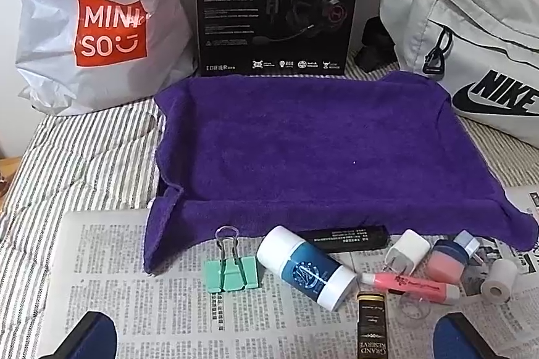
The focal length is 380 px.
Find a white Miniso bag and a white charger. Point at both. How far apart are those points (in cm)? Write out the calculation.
White Miniso bag: at (91, 7), depth ≈ 34.4 cm
White charger: at (407, 251), depth ≈ 30.1 cm
Offset in the image plane ≈ 40.8 cm
Depth offset = 34.4 − 30.1 = 4.3 cm
Total distance = √(offset in the image plane² + depth offset²) = √(40.8² + 4.3²) = 41.0 cm
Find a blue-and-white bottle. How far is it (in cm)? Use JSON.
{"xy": [305, 269], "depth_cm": 27.9}
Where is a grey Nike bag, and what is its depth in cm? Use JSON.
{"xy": [511, 57], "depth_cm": 39.5}
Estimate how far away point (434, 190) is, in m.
0.377
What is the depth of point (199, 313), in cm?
28.5
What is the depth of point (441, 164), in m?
0.404
